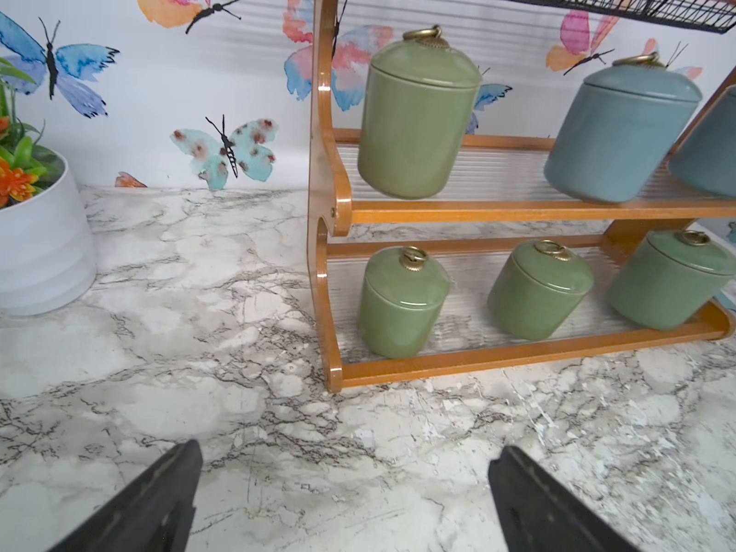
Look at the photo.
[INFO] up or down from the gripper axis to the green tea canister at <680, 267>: down
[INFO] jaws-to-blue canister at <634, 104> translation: right by 20.0cm / up by 9.4cm / forward by 17.8cm
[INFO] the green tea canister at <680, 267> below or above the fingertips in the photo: above
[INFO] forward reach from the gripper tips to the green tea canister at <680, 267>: 22.5cm
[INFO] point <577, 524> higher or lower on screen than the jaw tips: lower
